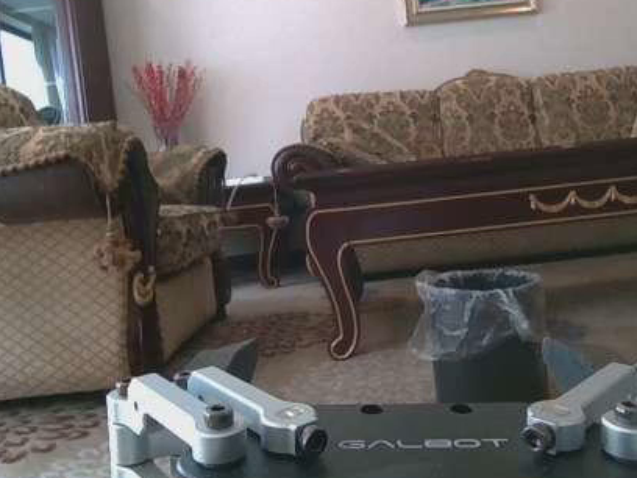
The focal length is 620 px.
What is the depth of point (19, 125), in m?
2.11
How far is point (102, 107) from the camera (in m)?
3.50
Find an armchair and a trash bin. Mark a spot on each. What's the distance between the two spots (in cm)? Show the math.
Armchair: pixel (33, 271), depth ≈ 142.7 cm
Trash bin: pixel (481, 327), depth ≈ 108.6 cm
Gap across the image ≈ 98.3 cm
Depth gap = 142.7 - 108.6 = 34.1 cm
Distance = √(gap across the image² + depth gap²) = √(98.3² + 34.1²) = 104.0 cm
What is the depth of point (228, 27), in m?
3.70
